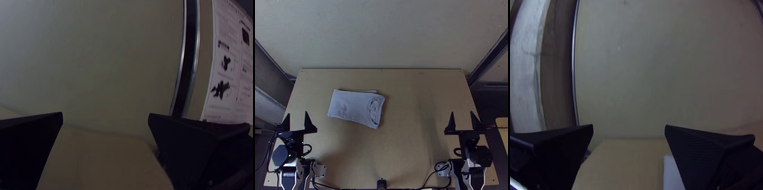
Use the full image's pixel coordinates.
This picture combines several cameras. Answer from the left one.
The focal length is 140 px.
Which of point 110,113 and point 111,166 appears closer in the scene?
point 111,166

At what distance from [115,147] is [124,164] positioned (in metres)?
0.111

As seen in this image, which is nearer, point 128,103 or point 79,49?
point 79,49

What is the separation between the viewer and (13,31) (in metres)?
0.444

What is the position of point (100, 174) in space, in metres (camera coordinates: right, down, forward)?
(-0.063, 0.223, 0.332)

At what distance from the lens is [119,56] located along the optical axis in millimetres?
569

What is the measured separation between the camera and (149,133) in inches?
25.79

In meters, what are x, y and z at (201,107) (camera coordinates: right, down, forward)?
(0.419, 0.074, 0.678)

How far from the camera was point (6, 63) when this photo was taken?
1.529 ft

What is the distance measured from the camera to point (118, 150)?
48.3cm

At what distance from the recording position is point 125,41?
0.564 metres

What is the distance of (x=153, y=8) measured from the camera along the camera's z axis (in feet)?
1.845

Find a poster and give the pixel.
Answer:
[238,62]

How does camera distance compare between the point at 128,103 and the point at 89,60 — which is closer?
the point at 89,60

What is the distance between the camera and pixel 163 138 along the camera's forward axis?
0.297ft

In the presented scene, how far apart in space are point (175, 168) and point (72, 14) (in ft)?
2.110

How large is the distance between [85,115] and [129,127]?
8.08 inches

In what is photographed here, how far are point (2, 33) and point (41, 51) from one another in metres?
0.283
